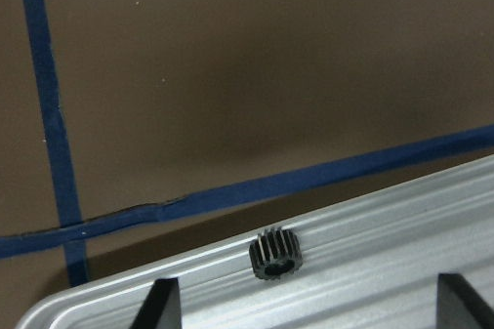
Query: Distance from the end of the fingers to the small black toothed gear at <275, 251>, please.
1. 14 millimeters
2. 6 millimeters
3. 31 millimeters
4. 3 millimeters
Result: 3
